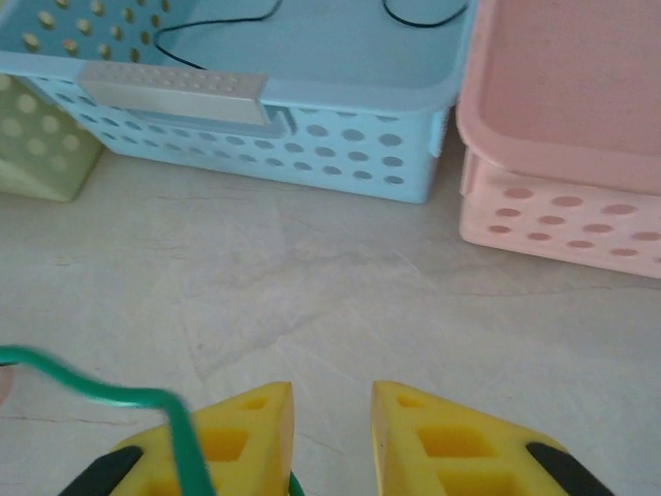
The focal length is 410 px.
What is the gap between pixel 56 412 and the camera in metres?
0.19

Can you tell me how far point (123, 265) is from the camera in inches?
8.64

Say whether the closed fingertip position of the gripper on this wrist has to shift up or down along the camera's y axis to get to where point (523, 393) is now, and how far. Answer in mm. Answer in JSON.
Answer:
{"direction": "down", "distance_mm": 22}

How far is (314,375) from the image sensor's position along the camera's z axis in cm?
17.7

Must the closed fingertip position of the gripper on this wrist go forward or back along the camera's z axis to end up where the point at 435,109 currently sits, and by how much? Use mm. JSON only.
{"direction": "forward", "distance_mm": 27}

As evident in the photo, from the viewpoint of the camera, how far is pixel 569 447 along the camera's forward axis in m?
0.15

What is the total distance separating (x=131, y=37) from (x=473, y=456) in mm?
279

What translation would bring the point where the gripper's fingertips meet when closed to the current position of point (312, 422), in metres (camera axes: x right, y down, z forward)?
(-0.007, 0.037, 0.077)

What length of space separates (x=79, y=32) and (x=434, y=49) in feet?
0.64

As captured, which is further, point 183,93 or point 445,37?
point 445,37

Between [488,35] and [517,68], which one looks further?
[517,68]

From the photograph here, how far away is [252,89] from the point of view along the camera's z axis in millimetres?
135

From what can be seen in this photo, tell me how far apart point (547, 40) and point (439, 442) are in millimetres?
231

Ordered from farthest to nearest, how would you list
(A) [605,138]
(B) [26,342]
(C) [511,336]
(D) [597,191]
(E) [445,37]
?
(E) [445,37] → (B) [26,342] → (A) [605,138] → (C) [511,336] → (D) [597,191]

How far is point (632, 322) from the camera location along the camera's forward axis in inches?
6.33

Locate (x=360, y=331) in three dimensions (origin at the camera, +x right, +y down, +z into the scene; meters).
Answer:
(0.016, 0.036, 0.181)

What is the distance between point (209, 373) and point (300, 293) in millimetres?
55

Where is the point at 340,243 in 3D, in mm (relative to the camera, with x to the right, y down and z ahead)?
(7, -3, 200)

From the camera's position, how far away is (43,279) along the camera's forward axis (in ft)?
0.74

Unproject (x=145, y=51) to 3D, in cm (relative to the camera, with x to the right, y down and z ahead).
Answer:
(-11.5, -12.6, 25.6)

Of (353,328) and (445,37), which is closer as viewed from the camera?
(353,328)

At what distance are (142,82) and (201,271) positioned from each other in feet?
0.31

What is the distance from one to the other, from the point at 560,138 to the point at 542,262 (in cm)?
6.5

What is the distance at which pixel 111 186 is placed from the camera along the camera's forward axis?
24.4 cm

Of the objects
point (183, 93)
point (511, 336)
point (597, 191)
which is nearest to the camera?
point (597, 191)

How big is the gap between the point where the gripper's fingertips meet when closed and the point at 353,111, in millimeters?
86

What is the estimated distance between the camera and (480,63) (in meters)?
0.12
